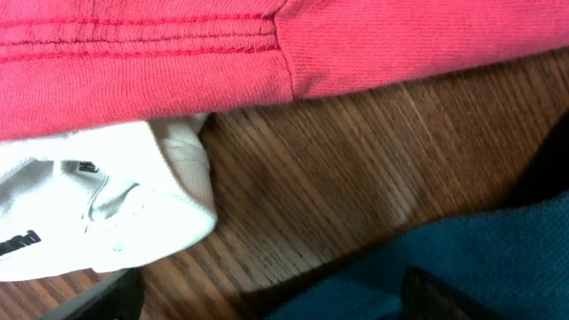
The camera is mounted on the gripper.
1. Where does the blue cloth at (x=502, y=253) sit relative to the end effector, in its frame, along all three axes? In cm, please. Tell me briefly.
Shift 6.7 centimeters right, 1.2 centimeters up and 0.1 centimeters back.
